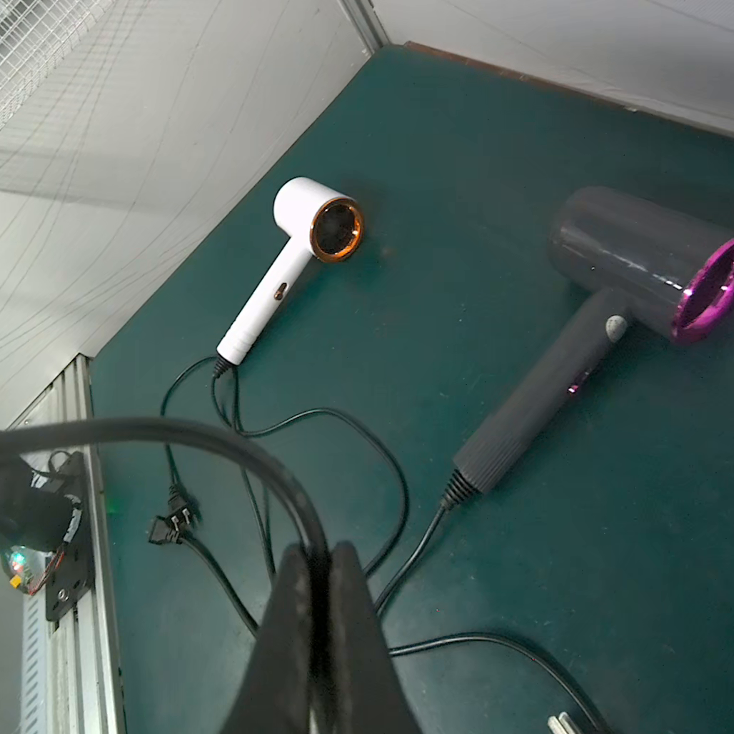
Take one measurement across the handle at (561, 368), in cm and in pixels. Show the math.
Physical span ≈ 16.8 cm
Opposite edges: (467, 481), (623, 296)
Span in pixels = sqrt((623 - 467)^2 + (481 - 296)^2) = 242 px
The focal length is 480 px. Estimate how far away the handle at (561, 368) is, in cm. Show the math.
Depth = focal length * physical span / span in pixels = 480 * 16.8 / 242 = 33.3 cm
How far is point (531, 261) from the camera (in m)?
0.455
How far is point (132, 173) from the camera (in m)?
0.755
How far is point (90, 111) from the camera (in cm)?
69.2
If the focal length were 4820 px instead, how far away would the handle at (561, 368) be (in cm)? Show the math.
Depth = focal length * physical span / span in pixels = 4820 * 16.8 / 242 = 334.6 cm
